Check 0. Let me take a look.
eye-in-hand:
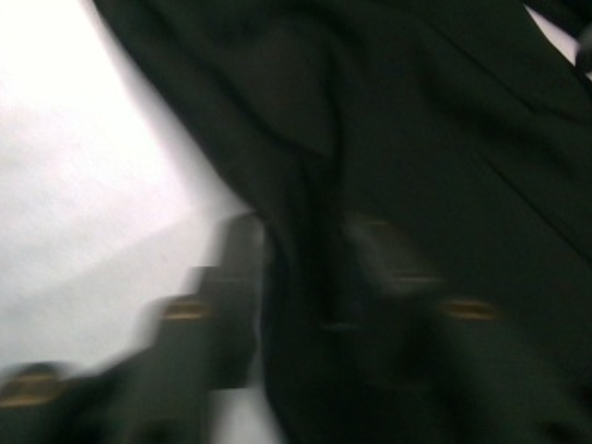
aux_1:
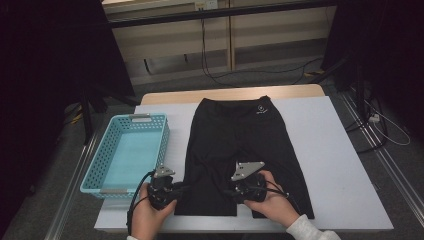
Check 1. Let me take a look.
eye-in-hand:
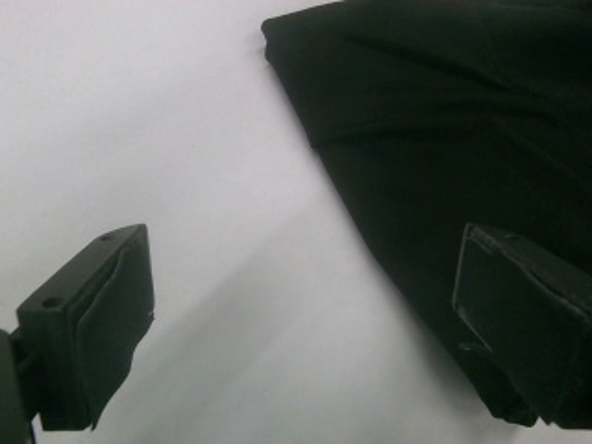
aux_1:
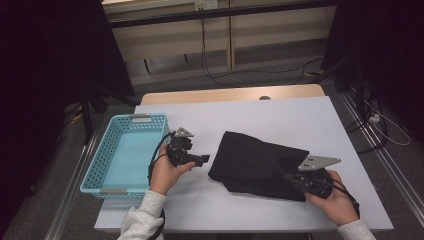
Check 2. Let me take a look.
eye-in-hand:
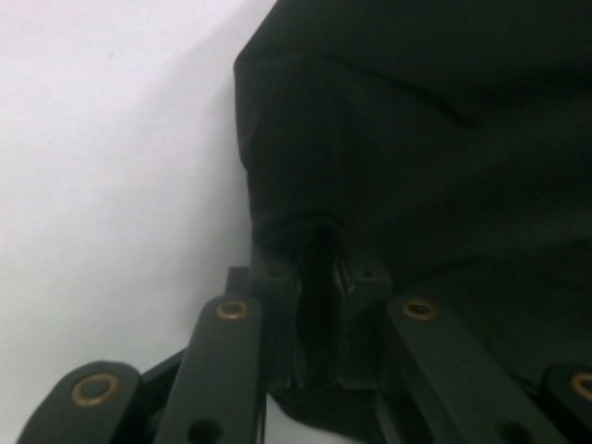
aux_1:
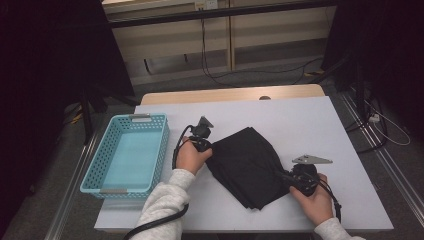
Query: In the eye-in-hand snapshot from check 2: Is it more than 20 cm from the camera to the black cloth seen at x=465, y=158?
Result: no
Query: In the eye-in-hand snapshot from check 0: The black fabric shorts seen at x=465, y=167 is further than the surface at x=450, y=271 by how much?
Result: 3.0 cm
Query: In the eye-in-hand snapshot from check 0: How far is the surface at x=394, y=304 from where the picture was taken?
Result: 7.4 cm
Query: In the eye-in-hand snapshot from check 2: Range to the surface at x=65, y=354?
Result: 9.5 cm
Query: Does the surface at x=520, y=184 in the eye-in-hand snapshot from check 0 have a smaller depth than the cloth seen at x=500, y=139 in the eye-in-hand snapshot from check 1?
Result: yes
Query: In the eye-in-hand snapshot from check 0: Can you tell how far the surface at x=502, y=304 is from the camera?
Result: 12.3 cm
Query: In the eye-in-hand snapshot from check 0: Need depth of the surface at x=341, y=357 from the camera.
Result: 9.3 cm
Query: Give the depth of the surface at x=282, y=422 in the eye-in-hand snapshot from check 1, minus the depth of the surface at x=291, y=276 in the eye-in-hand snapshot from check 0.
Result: 3.2 cm
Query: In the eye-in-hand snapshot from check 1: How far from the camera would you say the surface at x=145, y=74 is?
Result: 18.4 cm
